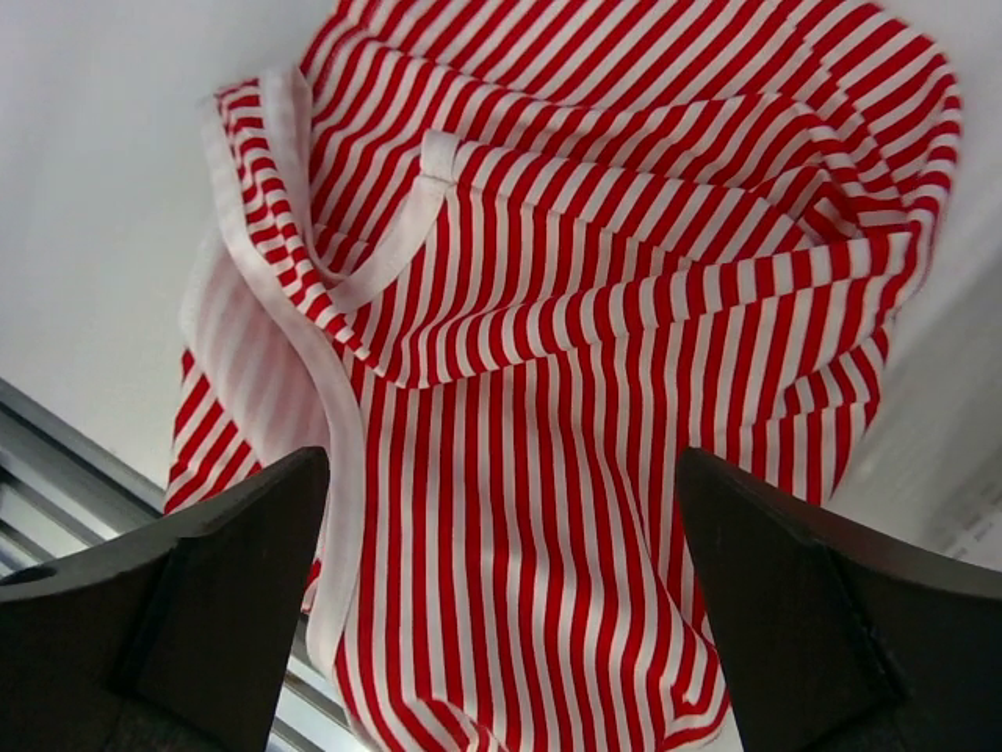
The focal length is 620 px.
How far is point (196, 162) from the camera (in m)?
0.269
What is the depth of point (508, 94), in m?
0.223
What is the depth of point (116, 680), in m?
0.070
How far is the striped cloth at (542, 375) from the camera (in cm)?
22.7
